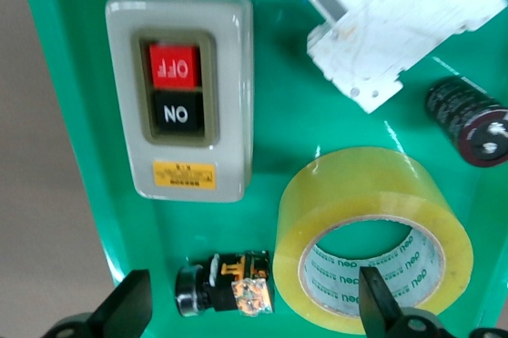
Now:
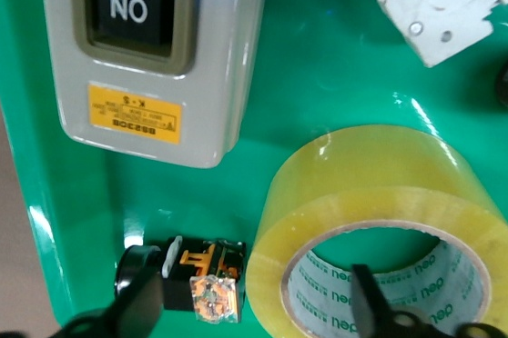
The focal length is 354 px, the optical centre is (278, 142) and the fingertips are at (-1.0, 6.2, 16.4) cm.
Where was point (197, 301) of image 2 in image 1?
[238, 300]
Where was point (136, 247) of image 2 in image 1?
[185, 268]
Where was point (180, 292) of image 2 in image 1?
[225, 295]
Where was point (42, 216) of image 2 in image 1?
[116, 255]
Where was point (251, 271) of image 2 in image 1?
[275, 270]
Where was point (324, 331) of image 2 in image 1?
[337, 304]
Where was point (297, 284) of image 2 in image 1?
[311, 274]
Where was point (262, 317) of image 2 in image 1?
[290, 301]
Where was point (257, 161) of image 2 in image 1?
[267, 187]
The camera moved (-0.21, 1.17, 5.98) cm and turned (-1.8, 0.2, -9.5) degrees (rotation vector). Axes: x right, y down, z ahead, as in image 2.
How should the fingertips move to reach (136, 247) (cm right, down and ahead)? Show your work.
Match in image 1: (185, 268)
Lens distortion: small
Corrected for the turn = (185, 268) rotated by (1.8, -0.2, 9.5) degrees = (166, 239)
Parallax in x = 166 - 136 = 30 px
Pixels from centre = 166 - 278 = -112 px
Depth = (focal length × move right - pixels from centre × move ahead) / parallax = (354 × (-0.21) - (-112) × 5.98) / 30 = (-74.34 - (-669.76)) / 30 = 595.42 / 30 = 19.8 cm
Right of the camera ≈ -8.1 cm
Down from the camera ≈ 6.0 cm
From the fingertips = (right, down, depth) - fingertips = (-8.1, 6.0, 19.8) - (-1.0, 6.2, 16.4) = (-7.1, -0.2, 3.4) cm
Would closing now pinch that exact spot? no
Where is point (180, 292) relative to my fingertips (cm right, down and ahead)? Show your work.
Match in image 1: (225, 295)
Lens distortion: small
Corrected for the turn = (225, 295) rotated by (1.8, -0.2, 9.5) degrees = (201, 271)
Parallax in x = 201 - 180 = 21 px
Pixels from centre = 201 - 278 = -77 px
Depth = (focal length × move right - pixels from centre × move ahead) / parallax = (354 × (-0.21) - (-77) × 5.98) / 21 = (-74.34 - (-460.46)) / 21 = 386.12 / 21 = 18.4 cm
Right of the camera = (x - centre x) × depth / focal length = (180 - 278) × 18.4 / 354 = -5.1 cm
Down from the camera = (y - centre y) × depth / focal length = (292 - 142) × 18.4 / 354 = 7.8 cm
From the fingertips = (right, down, depth) - fingertips = (-5.1, 7.8, 18.4) - (-1.0, 6.2, 16.4) = (-4.1, 1.6, 2.0) cm
Would closing now pinch that exact spot? no
